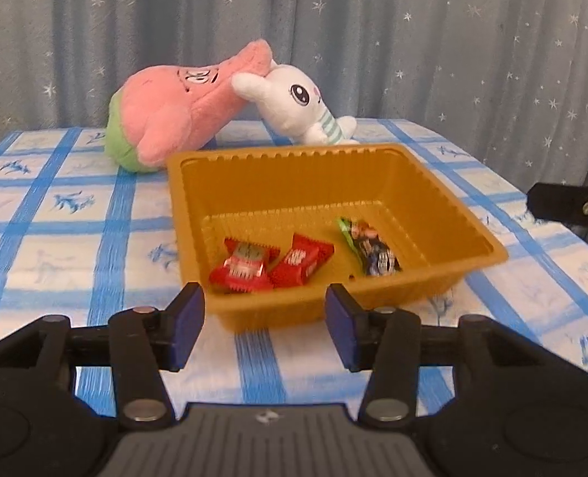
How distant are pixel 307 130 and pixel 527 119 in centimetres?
83.6

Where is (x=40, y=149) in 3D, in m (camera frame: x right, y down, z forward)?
(-0.388, -0.128, 0.538)

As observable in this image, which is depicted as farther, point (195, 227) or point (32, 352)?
point (195, 227)

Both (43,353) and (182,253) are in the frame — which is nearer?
(43,353)

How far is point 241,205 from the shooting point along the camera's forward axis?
1.413 ft

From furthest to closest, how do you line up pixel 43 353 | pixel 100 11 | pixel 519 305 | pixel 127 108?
pixel 100 11 > pixel 127 108 > pixel 519 305 > pixel 43 353

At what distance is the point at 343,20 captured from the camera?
0.661m

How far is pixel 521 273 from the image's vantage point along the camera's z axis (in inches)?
15.81

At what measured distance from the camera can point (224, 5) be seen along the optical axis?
1.897ft

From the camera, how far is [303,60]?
715mm

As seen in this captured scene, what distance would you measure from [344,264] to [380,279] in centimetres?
9.9

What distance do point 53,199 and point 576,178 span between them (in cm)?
130.0

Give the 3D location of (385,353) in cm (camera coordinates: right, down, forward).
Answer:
(1.9, 2.5, 8.4)

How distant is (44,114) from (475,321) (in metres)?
0.756

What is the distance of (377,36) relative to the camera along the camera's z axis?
0.753m

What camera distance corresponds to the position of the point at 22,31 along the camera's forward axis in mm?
526

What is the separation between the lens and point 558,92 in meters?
0.930

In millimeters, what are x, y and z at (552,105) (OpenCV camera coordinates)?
(737, -347, 955)

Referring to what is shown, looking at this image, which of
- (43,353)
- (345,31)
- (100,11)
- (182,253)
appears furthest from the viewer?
(345,31)

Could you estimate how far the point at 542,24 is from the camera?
834mm

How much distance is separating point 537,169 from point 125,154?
3.639 feet

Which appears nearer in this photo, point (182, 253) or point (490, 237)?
point (182, 253)
